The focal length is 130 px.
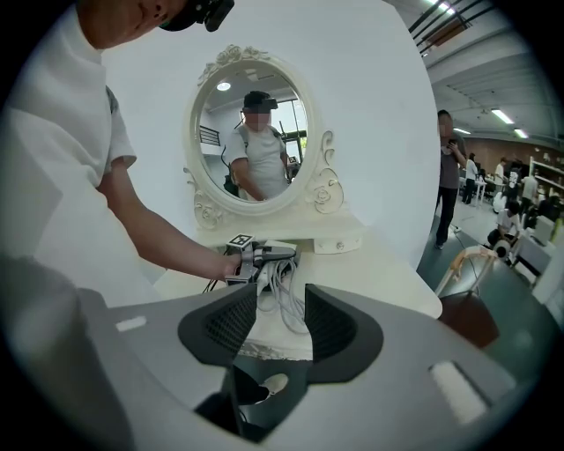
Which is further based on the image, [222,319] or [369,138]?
[369,138]

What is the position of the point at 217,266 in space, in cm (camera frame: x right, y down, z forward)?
(-15.3, 10.2, 29.0)

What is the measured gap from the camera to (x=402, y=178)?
41.1 cm

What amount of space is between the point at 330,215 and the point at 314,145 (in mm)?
274

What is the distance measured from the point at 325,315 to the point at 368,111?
2.006 feet

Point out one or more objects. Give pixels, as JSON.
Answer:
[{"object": "oval mirror", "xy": [256, 136]}, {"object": "cord", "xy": [285, 290]}]

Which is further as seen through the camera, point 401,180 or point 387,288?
point 401,180

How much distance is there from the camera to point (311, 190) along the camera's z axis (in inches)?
19.70

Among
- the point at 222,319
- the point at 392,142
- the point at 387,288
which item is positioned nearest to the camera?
the point at 222,319

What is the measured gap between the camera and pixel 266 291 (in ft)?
1.146

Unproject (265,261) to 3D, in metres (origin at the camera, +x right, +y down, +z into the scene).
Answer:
(-0.039, 0.094, 0.322)

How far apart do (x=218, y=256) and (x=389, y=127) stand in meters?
0.710

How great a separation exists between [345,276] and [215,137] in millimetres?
756

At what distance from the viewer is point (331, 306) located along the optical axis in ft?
0.236

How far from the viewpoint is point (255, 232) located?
56.0cm

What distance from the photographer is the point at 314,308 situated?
0.298 feet

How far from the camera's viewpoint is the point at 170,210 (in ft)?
2.109

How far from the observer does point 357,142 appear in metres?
0.399
